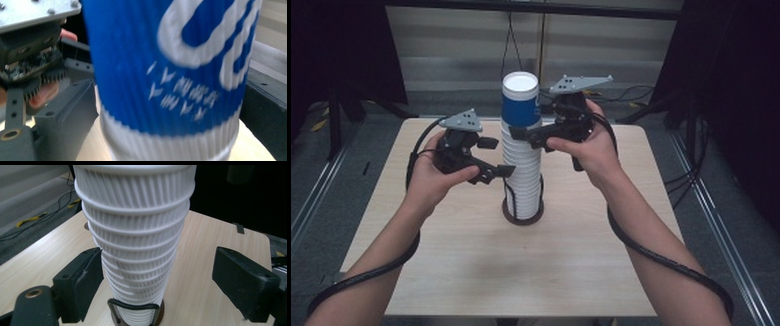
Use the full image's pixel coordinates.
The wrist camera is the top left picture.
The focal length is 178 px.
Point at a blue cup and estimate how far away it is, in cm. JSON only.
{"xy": [161, 60], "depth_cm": 4.6}
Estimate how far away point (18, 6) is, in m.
0.110
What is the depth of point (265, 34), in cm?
148.9
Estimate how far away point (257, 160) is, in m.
0.355
